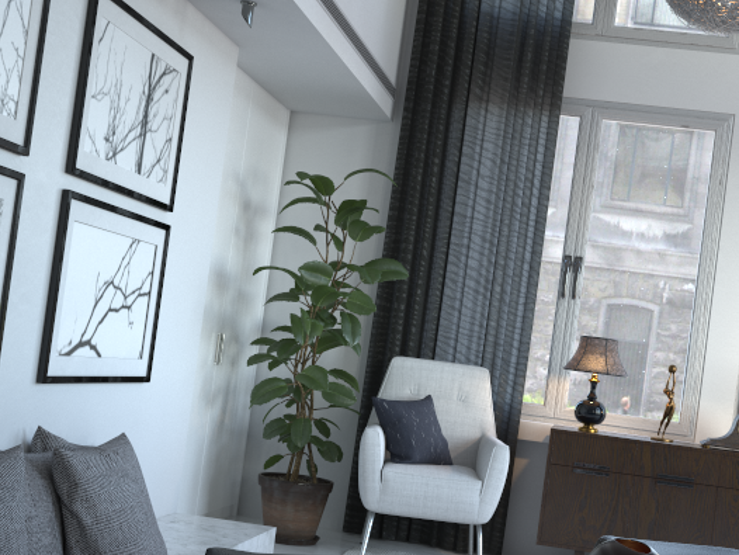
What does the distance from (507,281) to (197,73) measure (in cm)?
184

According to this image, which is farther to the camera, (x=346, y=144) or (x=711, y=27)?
(x=346, y=144)

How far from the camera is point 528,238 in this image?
5.53 m

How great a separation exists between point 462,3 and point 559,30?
1.50 ft

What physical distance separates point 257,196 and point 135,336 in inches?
65.2

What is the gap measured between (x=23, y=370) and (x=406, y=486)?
1923mm

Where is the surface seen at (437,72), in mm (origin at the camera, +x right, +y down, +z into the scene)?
(311, -924, 5655)

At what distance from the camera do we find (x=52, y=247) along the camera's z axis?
11.1ft

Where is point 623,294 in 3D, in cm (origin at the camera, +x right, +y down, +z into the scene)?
(114, 8, 555)

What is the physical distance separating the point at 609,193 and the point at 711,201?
0.46 meters

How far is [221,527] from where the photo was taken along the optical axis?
172 inches

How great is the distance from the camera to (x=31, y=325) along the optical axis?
3319mm

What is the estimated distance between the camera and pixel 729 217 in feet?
17.9

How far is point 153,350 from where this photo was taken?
4148mm

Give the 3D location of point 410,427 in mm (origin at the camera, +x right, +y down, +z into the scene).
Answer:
(169, 609, 5019)

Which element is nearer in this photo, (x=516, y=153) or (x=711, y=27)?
(x=711, y=27)

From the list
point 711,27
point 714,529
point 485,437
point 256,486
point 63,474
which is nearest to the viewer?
point 63,474

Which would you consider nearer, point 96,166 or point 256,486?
point 96,166

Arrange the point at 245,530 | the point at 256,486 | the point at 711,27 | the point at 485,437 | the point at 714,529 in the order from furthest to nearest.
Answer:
the point at 256,486, the point at 485,437, the point at 714,529, the point at 245,530, the point at 711,27

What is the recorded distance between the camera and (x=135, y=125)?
12.5 ft

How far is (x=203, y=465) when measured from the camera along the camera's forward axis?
521 centimetres

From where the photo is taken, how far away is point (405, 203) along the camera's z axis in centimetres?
565

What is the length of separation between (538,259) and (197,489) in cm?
177
